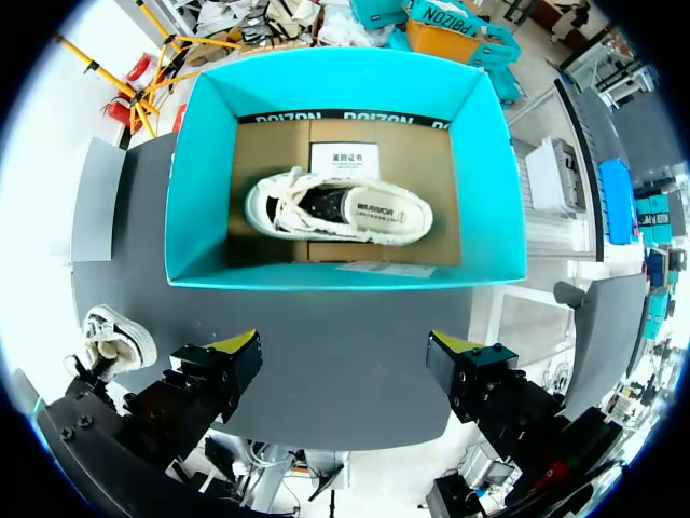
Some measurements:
Ranking point 449,107 and point 343,416 by depth, the farther comes out as point 343,416.
Relative to the camera, point 373,226 sits at a depth of 0.312 metres.
The 3D distance between point 389,136 and point 373,226 comes to 0.167 metres.
The depth at point 358,315 is 0.350 metres.
The distance between the lens and point 389,136 is 0.343 metres.
